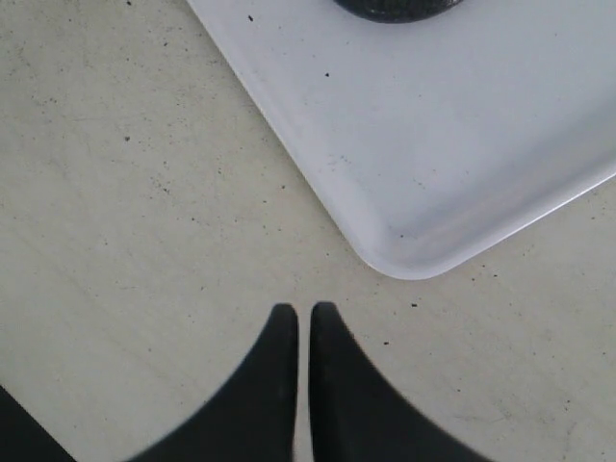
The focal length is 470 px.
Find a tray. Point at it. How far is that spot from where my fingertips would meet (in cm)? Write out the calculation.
Where the fingertips would meet: at (304, 337), depth: about 12.0 cm
Tray: at (439, 132), depth: about 22.8 cm
Forward = object depth - fingertip depth = 22.8 - 12.0 = 10.8 cm
Right of the fingertips: about 6.4 cm
Down from the fingertips: about -7.0 cm
Total distance = sqrt(forward^2 + right^2 + down^2) = sqrt(10.8^2 + 6.4^2 + (-7.0)^2) = 14.4 cm
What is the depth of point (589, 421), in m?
0.236
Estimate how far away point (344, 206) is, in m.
0.238
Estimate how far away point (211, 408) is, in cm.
7.3
